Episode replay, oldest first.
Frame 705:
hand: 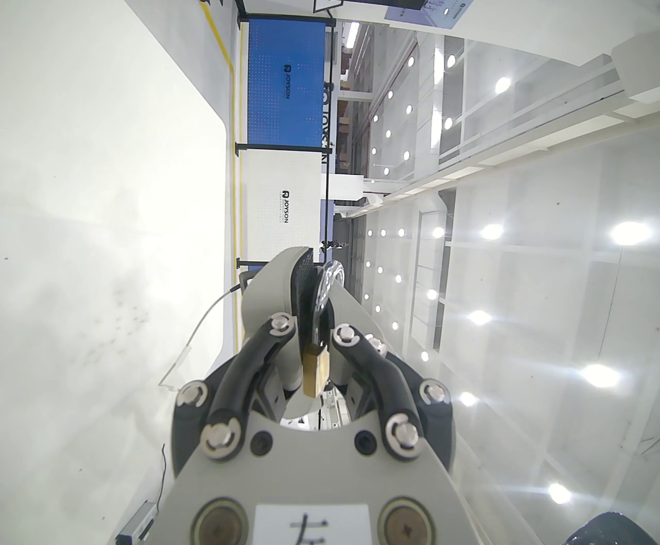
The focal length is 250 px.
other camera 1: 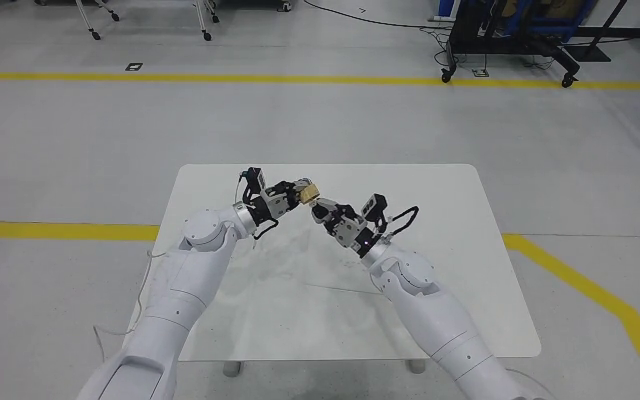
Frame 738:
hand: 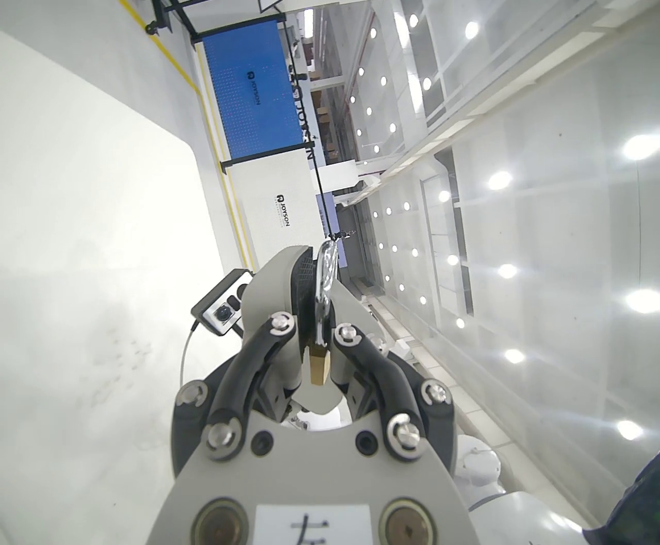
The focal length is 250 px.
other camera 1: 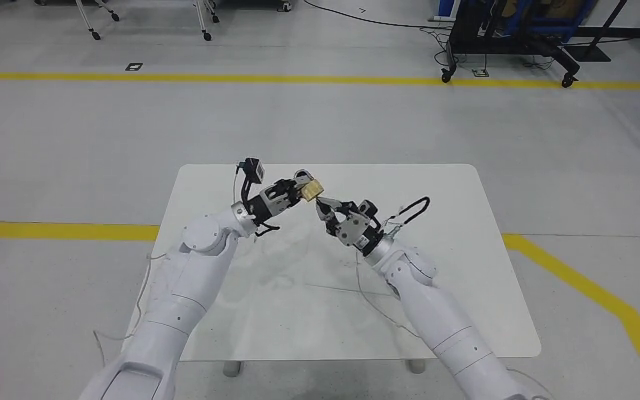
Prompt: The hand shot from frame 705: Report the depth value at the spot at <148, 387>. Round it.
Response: Roughly 0.3 m

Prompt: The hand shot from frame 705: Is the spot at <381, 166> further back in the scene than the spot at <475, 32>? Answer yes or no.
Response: Yes

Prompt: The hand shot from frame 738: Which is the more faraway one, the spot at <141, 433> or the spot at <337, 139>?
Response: The spot at <337, 139>

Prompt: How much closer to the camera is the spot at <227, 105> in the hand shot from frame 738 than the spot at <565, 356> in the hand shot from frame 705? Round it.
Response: 1.3 m

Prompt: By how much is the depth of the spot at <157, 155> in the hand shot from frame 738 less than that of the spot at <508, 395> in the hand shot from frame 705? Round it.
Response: 4.7 m

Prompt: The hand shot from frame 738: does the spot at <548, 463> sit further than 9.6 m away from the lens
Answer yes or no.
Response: No

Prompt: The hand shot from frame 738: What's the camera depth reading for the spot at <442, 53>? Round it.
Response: Roughly 4.7 m

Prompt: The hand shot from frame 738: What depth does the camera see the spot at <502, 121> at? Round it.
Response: Roughly 4.5 m

